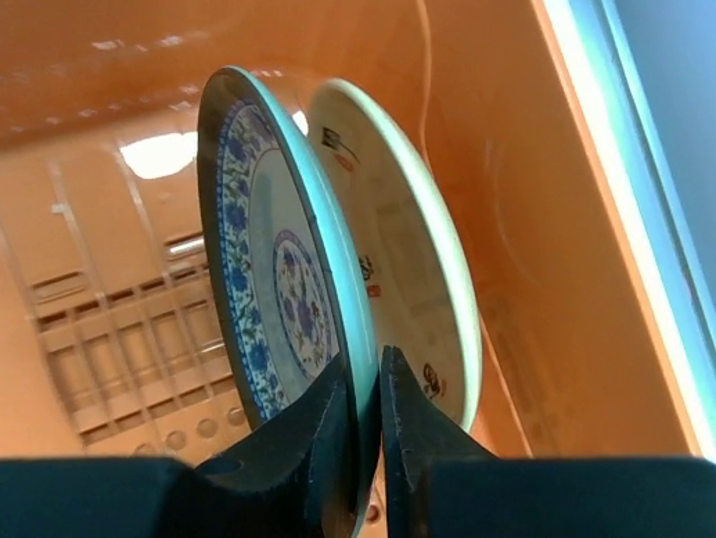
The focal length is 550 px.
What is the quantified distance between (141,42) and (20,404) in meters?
0.171

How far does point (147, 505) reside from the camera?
3.8cm

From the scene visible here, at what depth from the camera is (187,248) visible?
27.7cm

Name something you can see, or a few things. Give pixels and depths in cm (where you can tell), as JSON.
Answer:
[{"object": "blue-patterned plate", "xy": [269, 300], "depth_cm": 21.6}, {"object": "cream plate", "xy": [421, 279]}]

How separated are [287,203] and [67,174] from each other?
0.149 m

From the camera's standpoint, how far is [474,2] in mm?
188

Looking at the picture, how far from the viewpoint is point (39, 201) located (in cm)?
26.6

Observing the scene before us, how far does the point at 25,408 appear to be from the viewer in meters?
0.256

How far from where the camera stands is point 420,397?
0.342 feet

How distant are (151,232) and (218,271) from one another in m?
0.059

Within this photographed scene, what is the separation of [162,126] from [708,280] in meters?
0.374

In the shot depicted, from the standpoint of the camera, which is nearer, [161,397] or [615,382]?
[615,382]

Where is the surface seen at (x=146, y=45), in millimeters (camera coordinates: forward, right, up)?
(239, -90, 95)

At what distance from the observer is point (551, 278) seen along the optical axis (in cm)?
20.3

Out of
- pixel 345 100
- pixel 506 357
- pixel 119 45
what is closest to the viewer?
pixel 345 100

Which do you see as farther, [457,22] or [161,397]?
[161,397]

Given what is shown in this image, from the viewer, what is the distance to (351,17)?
0.793ft

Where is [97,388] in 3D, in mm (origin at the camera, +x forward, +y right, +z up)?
(264, -123, -57)
